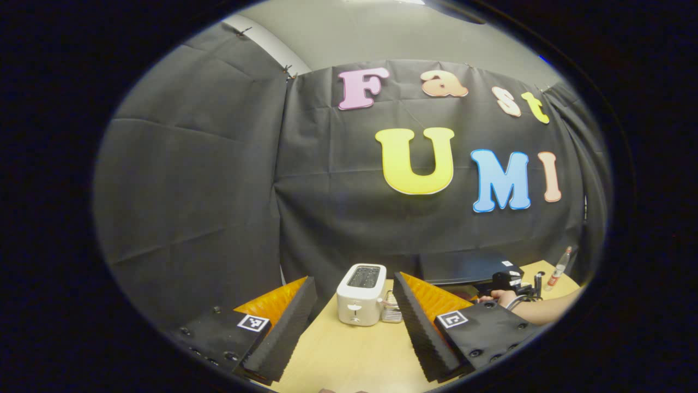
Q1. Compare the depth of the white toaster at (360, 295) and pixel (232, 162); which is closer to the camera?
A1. white toaster at (360, 295)

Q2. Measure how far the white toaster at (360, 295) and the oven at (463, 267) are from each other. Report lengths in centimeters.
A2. 33.7

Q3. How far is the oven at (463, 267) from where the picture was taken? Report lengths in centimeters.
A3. 42.7

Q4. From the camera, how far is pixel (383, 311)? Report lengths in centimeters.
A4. 44.1

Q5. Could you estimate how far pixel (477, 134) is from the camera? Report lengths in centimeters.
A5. 58.3

